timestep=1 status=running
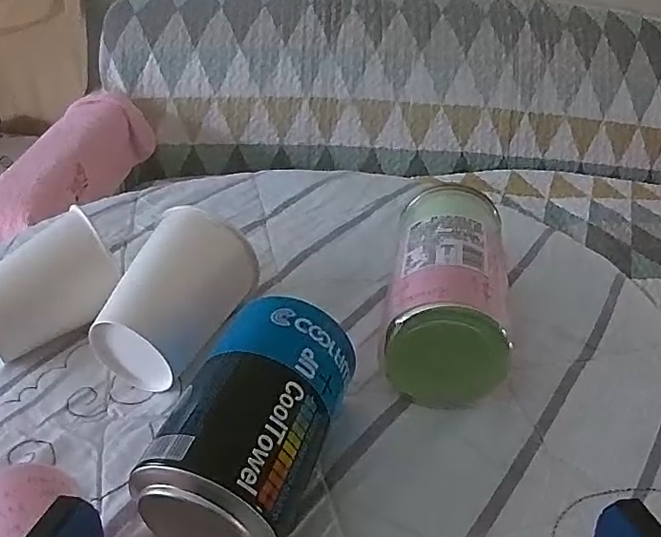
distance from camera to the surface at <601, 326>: 0.344 metres
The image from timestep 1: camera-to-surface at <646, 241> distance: 1.127 metres
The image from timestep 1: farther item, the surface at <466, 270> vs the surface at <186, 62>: The surface at <186, 62>
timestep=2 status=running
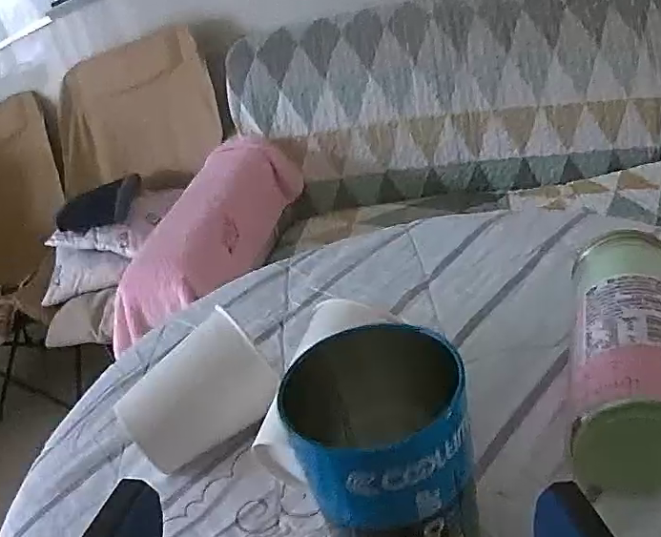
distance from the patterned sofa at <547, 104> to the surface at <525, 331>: 1.031 metres
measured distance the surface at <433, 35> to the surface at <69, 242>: 0.993 metres
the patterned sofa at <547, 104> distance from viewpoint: 1.222 metres
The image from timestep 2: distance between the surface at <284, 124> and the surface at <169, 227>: 0.443 metres
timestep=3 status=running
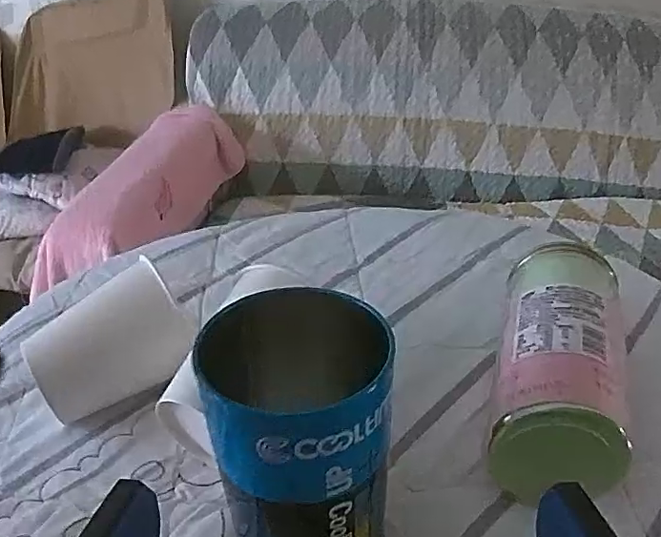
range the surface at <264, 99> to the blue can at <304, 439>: 1.235 metres
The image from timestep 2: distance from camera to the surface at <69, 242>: 1.360 metres
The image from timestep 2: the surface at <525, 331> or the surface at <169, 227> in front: The surface at <525, 331>
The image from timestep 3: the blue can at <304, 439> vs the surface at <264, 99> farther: The surface at <264, 99>
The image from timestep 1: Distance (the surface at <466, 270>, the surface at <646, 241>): 1.037 metres
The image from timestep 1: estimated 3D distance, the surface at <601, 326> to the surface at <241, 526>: 0.261 metres
